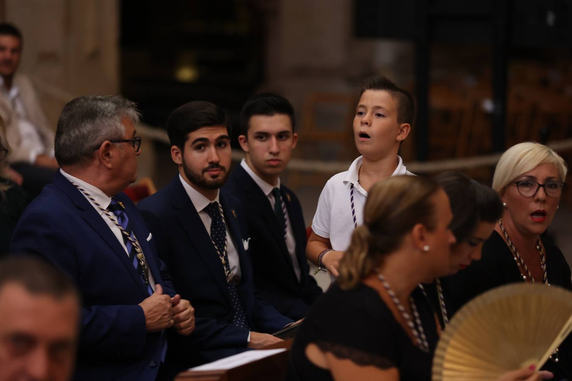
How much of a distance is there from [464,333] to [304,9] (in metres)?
18.6

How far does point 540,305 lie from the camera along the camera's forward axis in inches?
159

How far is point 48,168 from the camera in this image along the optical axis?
10.7 meters

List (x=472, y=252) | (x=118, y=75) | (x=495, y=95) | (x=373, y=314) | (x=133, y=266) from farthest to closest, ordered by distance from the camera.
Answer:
(x=118, y=75), (x=495, y=95), (x=133, y=266), (x=472, y=252), (x=373, y=314)

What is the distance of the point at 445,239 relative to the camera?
4281 mm

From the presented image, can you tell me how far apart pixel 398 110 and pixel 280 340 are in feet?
3.65

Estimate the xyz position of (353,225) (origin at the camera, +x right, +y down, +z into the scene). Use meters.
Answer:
(0.27, 0.14, 6.55)

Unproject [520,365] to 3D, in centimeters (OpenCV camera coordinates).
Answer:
(61, 46, 419)

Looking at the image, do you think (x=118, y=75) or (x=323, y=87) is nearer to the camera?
(x=118, y=75)

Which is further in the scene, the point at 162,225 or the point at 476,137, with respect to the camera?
the point at 476,137

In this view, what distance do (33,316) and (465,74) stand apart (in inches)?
874

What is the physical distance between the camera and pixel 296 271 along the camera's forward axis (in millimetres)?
8266

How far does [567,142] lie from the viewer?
46.5 feet

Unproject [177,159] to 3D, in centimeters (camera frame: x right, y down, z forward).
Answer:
(-48, -14, 707)

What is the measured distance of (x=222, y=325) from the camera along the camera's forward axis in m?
6.55

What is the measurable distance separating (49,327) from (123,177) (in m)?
3.01

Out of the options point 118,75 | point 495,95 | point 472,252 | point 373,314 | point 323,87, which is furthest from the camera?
point 323,87

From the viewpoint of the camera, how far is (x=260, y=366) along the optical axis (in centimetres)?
446

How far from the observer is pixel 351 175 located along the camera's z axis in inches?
259

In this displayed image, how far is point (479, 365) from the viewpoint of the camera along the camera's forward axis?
4.05 metres

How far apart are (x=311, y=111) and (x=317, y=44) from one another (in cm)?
414

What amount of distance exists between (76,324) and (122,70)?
88.0 feet
